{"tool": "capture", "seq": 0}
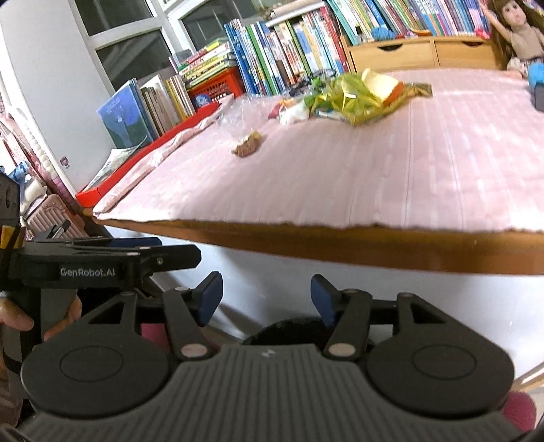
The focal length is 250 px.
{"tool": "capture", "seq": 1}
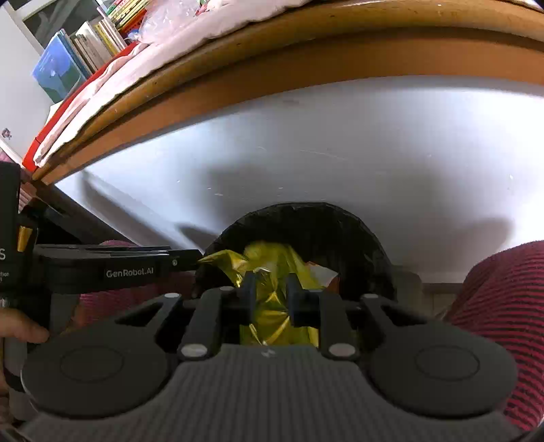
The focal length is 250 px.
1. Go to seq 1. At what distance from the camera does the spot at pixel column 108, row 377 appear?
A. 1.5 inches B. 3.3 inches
A.
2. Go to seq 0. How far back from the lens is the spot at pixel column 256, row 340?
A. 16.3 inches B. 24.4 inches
A.
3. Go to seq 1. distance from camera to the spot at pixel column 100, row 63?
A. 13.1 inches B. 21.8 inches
B.
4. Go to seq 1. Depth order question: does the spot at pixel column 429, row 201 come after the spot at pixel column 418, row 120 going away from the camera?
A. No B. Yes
B.
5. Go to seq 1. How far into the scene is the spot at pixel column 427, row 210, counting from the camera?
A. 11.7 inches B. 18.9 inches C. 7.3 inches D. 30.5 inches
A.
